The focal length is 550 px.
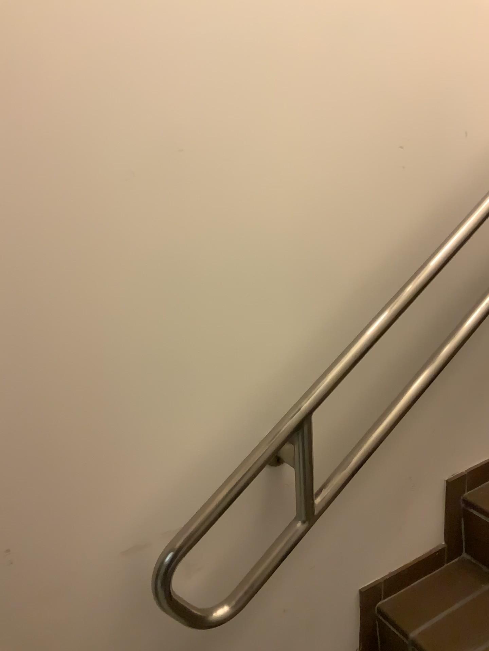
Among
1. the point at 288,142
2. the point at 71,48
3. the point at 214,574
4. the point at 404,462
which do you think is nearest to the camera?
the point at 71,48

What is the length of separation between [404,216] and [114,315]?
606mm

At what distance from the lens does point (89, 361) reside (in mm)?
810

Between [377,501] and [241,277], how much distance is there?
24.7 inches

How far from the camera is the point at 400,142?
103 centimetres

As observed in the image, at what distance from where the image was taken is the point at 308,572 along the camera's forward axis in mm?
1140

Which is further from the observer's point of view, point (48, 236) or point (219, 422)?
point (219, 422)

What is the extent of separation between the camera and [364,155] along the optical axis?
993mm

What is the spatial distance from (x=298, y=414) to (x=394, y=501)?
1.53 feet

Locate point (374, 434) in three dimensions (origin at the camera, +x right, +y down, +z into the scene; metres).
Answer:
(0.25, 0.22, 1.02)

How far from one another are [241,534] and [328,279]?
1.66 feet

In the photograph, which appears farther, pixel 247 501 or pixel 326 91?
pixel 247 501

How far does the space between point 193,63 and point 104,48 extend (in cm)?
13

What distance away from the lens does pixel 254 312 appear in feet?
3.09

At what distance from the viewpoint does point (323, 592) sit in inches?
46.4

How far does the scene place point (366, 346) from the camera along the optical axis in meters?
1.09

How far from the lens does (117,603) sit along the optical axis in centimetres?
92

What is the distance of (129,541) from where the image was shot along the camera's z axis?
91 cm

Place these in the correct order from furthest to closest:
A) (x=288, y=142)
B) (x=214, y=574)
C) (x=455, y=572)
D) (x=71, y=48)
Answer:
(x=455, y=572)
(x=214, y=574)
(x=288, y=142)
(x=71, y=48)

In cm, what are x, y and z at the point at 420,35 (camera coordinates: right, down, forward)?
(32, -52, 100)

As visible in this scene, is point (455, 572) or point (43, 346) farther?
point (455, 572)

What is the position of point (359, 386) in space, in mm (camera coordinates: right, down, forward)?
(234, 138, 1103)

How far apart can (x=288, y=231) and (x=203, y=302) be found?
0.20 meters
